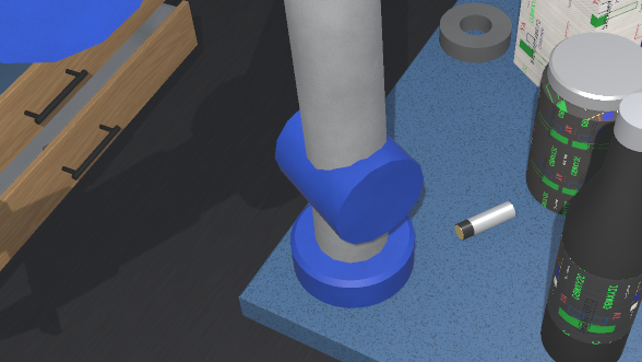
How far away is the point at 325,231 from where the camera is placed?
65.3cm

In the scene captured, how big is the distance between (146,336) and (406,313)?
2.773 ft

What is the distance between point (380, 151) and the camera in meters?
0.592

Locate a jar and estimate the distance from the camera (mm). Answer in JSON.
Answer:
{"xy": [581, 112], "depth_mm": 643}

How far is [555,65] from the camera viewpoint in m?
0.653

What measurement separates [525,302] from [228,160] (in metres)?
1.070

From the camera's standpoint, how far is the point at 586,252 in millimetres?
542

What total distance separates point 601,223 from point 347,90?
0.172 meters

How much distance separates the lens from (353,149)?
57.8cm

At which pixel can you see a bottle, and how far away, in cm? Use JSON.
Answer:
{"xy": [609, 242], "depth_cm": 52.9}

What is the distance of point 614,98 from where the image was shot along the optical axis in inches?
24.71

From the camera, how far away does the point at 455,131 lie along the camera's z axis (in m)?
0.804

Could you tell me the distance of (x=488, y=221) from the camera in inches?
28.22

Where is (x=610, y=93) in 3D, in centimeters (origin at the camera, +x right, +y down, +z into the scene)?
(20.7, -6.2, 62.9)

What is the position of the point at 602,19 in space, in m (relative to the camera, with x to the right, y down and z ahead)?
(0.228, -0.131, 0.715)
